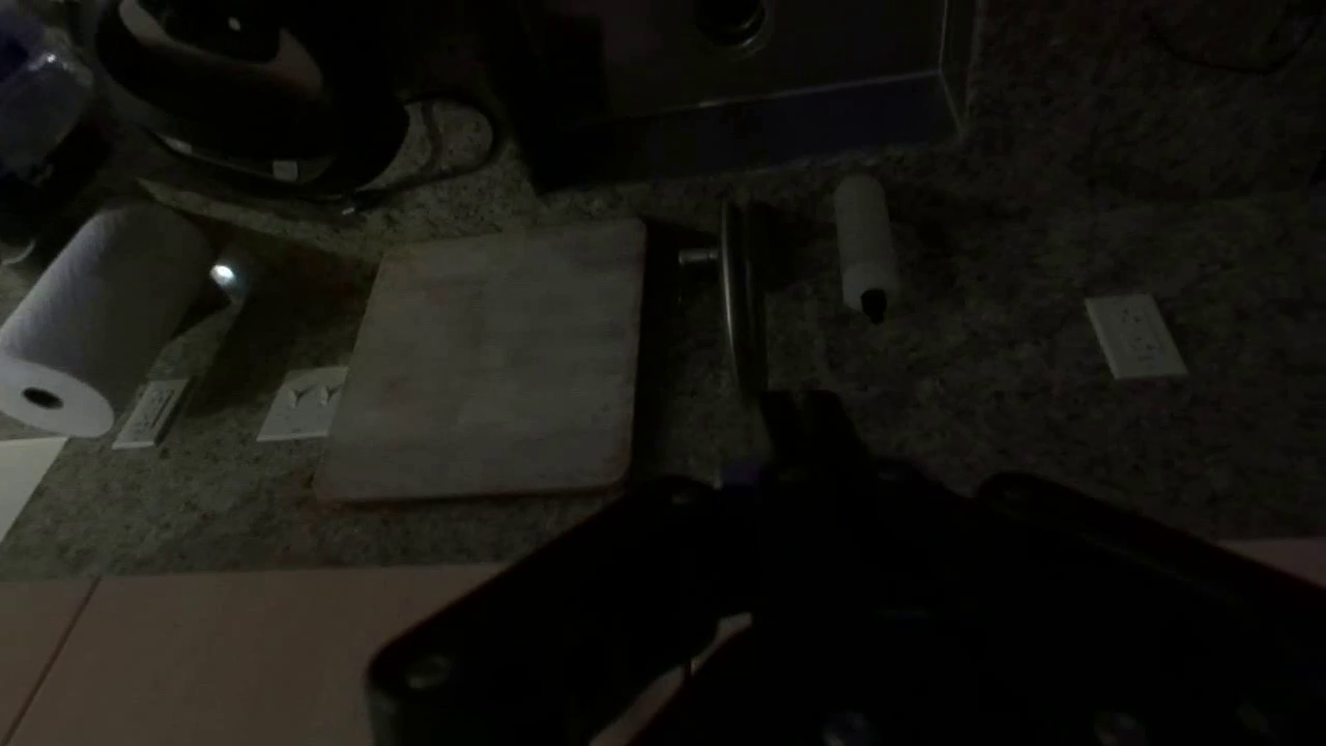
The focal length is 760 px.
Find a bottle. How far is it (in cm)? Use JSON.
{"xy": [865, 233], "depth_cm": 86.6}
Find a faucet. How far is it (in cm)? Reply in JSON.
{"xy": [739, 289], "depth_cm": 66.9}
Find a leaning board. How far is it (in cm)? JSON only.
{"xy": [497, 362], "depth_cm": 92.5}
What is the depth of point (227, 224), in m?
1.06
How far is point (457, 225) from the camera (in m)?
1.04
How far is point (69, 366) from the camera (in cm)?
91.4
